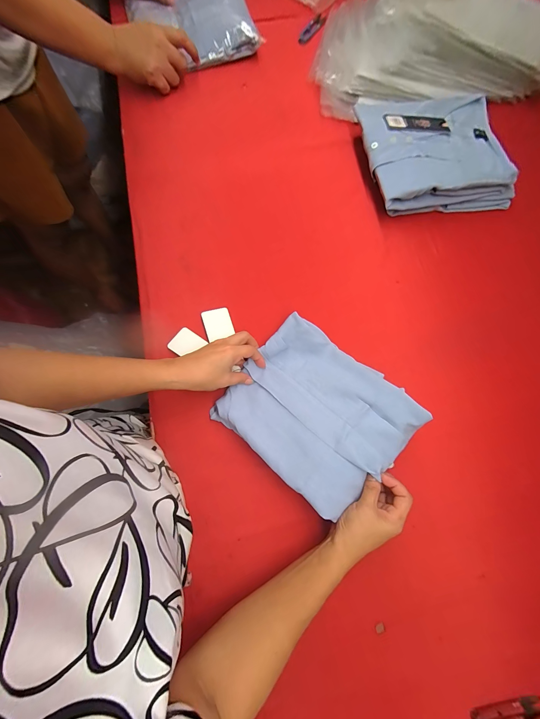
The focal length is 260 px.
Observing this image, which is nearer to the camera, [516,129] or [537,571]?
[537,571]

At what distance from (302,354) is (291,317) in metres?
0.062

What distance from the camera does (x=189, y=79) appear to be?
565 mm

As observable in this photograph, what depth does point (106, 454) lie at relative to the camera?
9.02 inches

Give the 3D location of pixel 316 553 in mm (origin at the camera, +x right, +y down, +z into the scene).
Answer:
(59, 247, 320)

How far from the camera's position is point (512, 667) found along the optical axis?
13.53 inches

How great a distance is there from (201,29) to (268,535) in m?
1.032

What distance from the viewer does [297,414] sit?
1.249 ft

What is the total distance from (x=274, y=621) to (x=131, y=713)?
17.8cm

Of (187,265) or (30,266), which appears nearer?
(187,265)

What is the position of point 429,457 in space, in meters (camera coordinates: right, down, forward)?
(0.272, 0.170, 0.442)

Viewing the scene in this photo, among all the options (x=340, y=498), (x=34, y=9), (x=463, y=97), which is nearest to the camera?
(x=340, y=498)

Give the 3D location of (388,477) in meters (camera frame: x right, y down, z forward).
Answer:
(0.159, 0.160, 0.346)

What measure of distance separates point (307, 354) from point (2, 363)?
361 millimetres

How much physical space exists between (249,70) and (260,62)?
35 millimetres

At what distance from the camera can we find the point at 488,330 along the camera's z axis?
0.488 m

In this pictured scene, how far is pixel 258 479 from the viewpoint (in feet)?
1.269

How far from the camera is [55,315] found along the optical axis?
119.6 centimetres

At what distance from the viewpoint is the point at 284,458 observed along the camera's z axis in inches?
14.03

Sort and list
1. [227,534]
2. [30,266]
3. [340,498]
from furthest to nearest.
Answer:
[30,266] > [227,534] > [340,498]

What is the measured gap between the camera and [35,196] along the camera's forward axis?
2.195 feet

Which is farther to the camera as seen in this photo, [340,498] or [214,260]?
[214,260]

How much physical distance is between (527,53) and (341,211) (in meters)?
0.605
